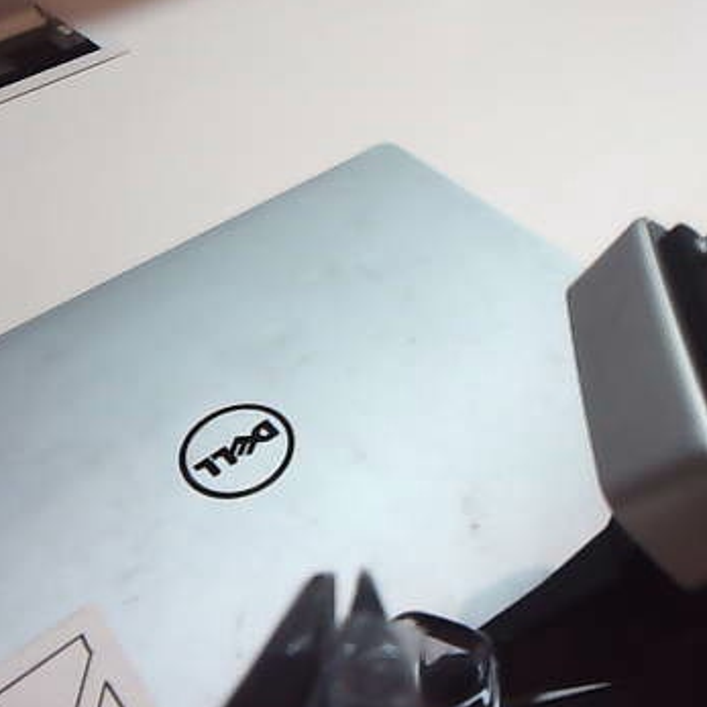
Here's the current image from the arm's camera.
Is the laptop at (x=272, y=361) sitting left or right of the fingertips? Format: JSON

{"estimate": "left"}

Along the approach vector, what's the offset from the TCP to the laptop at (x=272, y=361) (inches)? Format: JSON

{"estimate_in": 8.8}

